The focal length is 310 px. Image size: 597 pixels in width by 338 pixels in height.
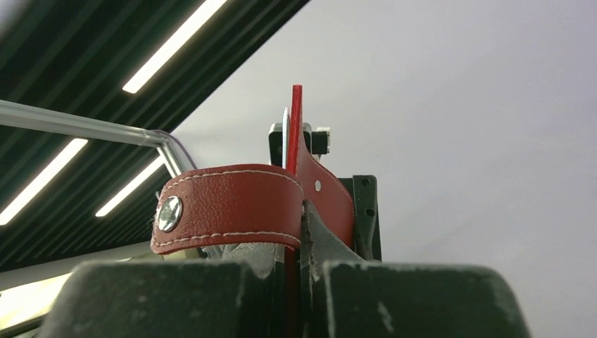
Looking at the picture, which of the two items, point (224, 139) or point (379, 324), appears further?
point (224, 139)

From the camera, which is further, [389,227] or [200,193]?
[389,227]

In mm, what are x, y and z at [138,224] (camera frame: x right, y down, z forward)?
(-2170, 749, 4142)

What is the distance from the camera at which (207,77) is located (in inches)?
97.54

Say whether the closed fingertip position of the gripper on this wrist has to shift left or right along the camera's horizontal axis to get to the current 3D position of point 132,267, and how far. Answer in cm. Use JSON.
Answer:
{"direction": "left", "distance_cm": 1.7}

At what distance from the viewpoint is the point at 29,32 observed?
1472 mm

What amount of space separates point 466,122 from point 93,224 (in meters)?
3.958

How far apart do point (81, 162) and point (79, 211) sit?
854mm

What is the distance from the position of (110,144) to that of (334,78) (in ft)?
7.973

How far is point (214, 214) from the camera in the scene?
0.086 meters

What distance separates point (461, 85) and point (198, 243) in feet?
2.116

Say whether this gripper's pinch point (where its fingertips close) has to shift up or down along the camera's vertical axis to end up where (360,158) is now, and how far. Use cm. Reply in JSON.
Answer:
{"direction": "up", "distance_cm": 4.3}

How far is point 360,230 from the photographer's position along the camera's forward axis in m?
0.230

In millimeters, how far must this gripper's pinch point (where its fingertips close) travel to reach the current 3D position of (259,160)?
612

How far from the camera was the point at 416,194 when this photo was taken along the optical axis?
619 millimetres

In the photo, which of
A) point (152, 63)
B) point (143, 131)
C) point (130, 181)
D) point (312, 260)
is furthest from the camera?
point (130, 181)

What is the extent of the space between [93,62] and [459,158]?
2.017 meters

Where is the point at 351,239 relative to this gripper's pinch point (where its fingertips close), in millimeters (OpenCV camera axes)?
(44, 37, 86)

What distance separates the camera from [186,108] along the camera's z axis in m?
2.640

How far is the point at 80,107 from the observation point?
198.0 cm

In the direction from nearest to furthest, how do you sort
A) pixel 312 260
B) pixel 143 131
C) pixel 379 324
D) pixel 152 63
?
1. pixel 379 324
2. pixel 312 260
3. pixel 143 131
4. pixel 152 63

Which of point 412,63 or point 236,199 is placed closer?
point 236,199

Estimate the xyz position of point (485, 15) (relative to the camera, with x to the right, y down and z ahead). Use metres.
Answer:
(0.361, -0.297, 0.578)

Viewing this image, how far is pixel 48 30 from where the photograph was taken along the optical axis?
1.514 m

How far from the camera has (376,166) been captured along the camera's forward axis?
25.57 inches

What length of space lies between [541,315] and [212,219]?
27.13 inches

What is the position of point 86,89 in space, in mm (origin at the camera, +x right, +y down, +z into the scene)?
(-1323, -507, 1901)
